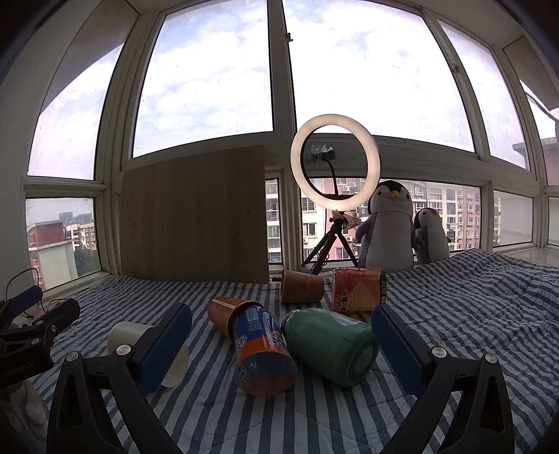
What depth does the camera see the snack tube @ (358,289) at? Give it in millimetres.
346 mm.

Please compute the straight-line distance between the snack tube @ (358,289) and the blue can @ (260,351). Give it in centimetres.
22.1 cm.

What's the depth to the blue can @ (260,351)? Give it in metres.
0.188 m.

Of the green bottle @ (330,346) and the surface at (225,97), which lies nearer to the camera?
The green bottle @ (330,346).

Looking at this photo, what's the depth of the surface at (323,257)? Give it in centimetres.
57.6 cm.

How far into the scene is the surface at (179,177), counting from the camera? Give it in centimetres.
61.2 cm.

